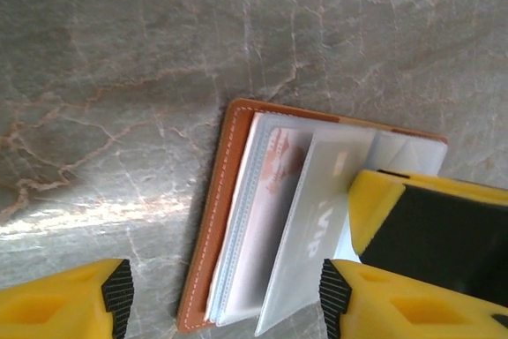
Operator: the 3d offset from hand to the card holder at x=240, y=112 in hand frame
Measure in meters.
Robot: right by 0.005 m; up by 0.027 m; forward by 0.052 m
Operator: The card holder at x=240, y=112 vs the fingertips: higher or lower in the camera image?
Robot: higher
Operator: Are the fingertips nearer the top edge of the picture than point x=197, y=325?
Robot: yes
